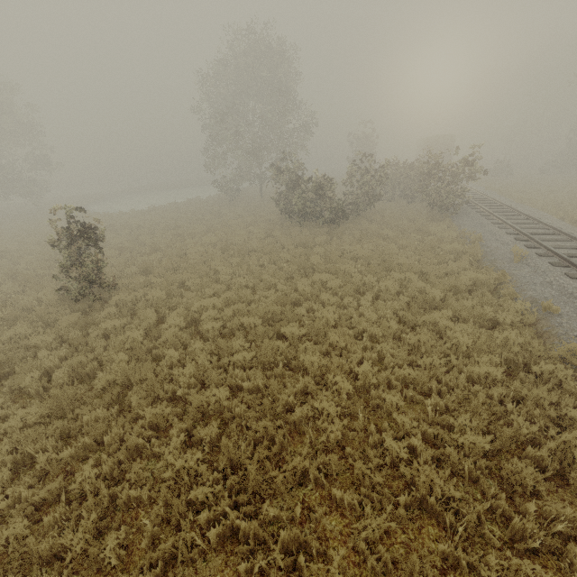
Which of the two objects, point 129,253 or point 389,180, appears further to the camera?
point 389,180

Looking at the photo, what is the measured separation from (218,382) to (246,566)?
11.3ft

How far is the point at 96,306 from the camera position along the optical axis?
1012cm

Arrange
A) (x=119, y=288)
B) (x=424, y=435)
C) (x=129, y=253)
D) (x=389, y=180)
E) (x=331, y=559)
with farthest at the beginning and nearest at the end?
1. (x=389, y=180)
2. (x=129, y=253)
3. (x=119, y=288)
4. (x=424, y=435)
5. (x=331, y=559)

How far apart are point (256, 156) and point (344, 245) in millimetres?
17813

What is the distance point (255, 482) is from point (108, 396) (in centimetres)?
377

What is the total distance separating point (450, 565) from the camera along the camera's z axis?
142 inches

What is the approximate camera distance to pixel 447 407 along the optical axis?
18.7 ft

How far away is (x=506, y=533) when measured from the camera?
12.4 feet

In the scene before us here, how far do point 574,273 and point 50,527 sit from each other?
13936mm

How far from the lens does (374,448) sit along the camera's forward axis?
5059 millimetres

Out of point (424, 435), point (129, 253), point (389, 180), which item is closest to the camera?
point (424, 435)

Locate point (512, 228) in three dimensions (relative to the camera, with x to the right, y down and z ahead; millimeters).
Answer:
(10908, -2919, 14047)

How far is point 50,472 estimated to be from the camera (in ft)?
16.7

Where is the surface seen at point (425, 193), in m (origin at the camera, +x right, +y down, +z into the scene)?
(8.84, -6.11, 18.55)

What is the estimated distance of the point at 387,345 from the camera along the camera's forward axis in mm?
7219

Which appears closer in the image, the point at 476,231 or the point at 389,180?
the point at 476,231

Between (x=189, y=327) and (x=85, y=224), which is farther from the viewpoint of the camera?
(x=85, y=224)

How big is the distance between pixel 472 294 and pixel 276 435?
7.86 meters

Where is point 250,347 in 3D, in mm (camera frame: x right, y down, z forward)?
(-1068, 1645, 8039)

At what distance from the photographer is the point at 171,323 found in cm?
849

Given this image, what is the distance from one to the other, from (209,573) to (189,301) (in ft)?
25.3

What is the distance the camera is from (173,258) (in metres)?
14.6
